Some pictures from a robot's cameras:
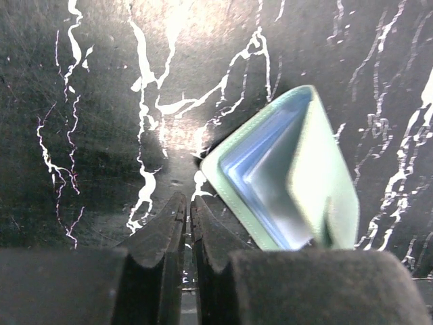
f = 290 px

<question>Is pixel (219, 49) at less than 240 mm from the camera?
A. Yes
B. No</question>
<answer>A</answer>
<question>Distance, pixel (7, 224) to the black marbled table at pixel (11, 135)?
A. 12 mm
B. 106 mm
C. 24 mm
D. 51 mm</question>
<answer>D</answer>
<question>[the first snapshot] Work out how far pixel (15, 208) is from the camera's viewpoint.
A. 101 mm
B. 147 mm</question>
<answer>B</answer>
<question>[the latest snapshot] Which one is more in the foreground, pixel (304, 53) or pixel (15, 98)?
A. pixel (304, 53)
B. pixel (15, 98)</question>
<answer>B</answer>
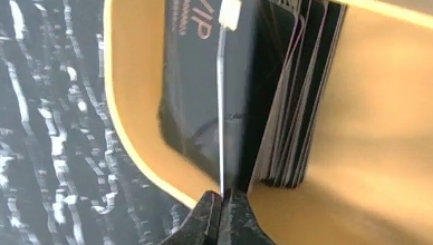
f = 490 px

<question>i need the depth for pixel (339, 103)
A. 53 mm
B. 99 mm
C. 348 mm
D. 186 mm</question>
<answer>D</answer>
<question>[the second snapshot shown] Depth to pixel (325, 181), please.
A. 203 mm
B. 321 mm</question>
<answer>A</answer>
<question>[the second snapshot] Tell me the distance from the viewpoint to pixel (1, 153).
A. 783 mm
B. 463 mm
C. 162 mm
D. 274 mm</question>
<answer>B</answer>
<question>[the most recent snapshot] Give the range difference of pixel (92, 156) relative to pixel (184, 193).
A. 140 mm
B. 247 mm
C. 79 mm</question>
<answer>A</answer>
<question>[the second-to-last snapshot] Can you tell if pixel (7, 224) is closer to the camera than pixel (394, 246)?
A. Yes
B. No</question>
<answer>A</answer>
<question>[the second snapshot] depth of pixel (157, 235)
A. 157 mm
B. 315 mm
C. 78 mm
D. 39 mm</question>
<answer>B</answer>
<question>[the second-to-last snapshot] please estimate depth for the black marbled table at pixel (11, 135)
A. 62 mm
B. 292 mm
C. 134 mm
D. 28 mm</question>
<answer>C</answer>
